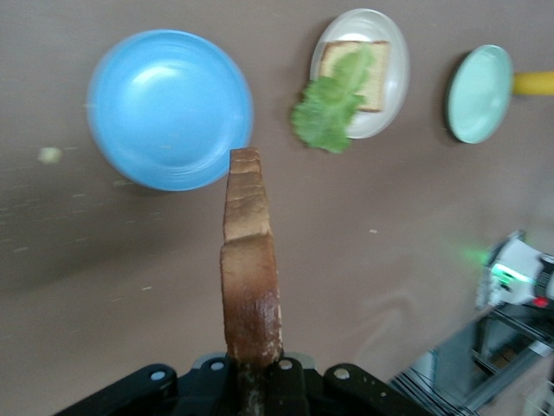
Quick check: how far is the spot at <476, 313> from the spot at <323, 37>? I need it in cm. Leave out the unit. 101.9
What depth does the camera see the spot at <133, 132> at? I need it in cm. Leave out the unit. 42.3
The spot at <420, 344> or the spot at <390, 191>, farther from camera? spot at <420, 344>
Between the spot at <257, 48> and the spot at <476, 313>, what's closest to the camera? spot at <257, 48>
